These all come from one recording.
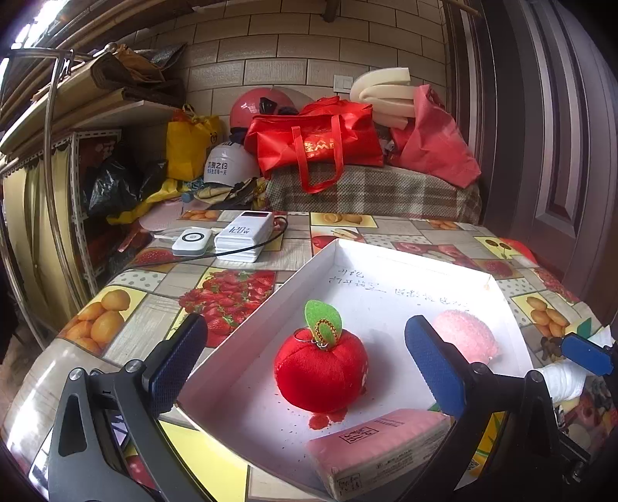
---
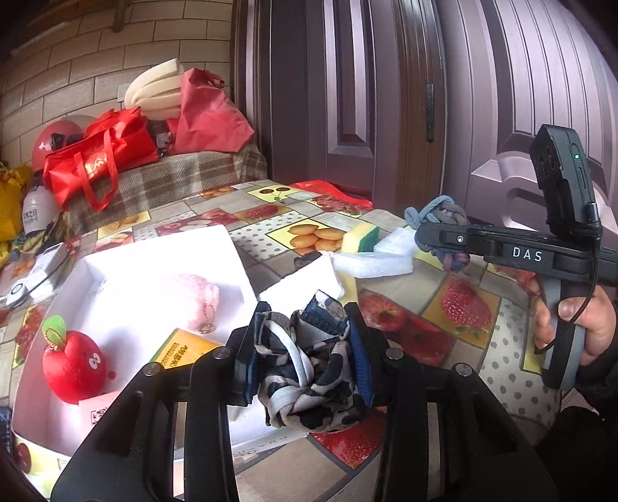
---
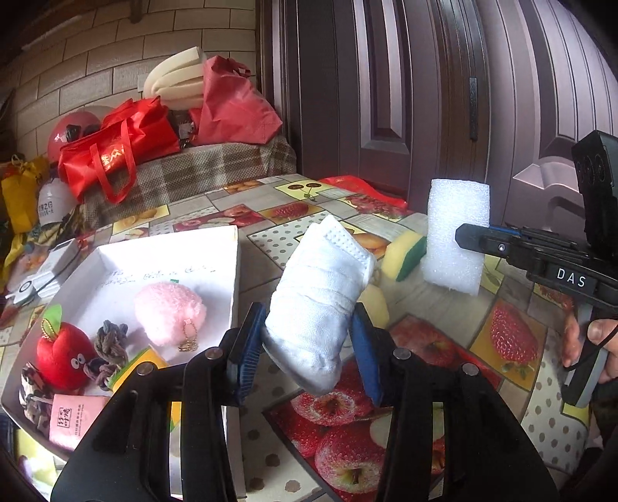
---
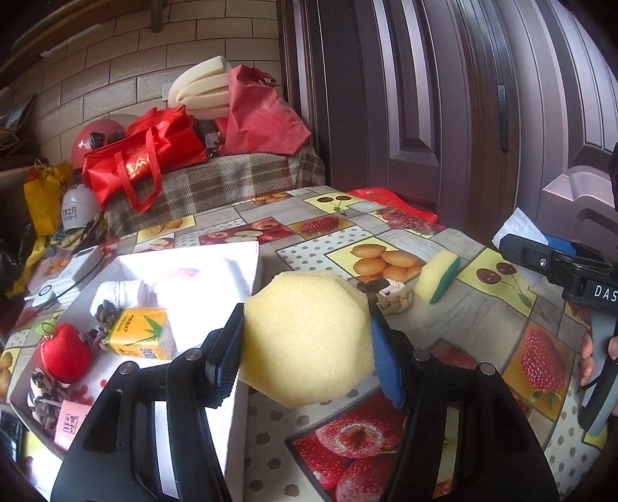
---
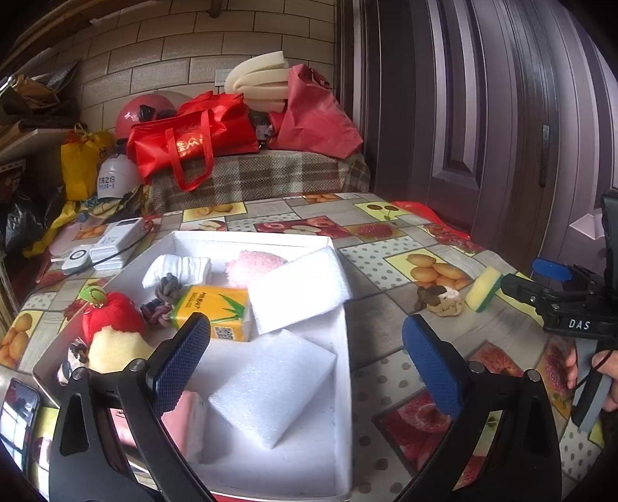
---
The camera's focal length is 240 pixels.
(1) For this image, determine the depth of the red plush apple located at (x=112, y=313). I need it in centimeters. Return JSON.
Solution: {"value_cm": 15.2}
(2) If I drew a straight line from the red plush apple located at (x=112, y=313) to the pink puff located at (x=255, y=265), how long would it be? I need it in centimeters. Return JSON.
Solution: {"value_cm": 15.6}
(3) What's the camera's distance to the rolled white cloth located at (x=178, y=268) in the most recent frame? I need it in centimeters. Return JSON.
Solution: {"value_cm": 24.9}
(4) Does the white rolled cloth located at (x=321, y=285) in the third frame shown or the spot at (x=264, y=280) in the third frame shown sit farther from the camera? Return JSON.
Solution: {"value": "spot at (x=264, y=280) in the third frame shown"}
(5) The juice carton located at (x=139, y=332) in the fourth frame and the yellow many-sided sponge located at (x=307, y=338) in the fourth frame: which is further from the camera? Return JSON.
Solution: {"value": "juice carton"}
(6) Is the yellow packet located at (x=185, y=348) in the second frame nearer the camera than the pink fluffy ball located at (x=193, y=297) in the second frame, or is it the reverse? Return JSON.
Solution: {"value": "yellow packet"}
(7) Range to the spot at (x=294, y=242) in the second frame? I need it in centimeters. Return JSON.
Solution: {"value_cm": 37.9}
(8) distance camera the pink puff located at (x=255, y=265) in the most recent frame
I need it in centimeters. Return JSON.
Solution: {"value_cm": 24.9}
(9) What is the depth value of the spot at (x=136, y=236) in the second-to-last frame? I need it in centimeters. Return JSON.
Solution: {"value_cm": 48.2}
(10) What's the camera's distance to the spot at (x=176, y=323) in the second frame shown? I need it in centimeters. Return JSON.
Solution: {"value_cm": 19.6}
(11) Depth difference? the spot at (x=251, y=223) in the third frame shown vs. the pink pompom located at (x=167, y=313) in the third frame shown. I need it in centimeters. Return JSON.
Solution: {"value_cm": 24.7}
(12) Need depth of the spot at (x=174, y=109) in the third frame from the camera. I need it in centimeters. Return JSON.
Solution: {"value_cm": 64.1}
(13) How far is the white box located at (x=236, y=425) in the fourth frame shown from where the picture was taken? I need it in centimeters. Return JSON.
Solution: {"value_cm": 11.0}
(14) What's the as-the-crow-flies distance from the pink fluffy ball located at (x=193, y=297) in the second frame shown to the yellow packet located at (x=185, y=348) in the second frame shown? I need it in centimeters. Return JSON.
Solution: {"value_cm": 5.8}
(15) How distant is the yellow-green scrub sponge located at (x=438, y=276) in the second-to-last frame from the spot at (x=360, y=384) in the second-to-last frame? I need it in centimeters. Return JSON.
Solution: {"value_cm": 13.1}
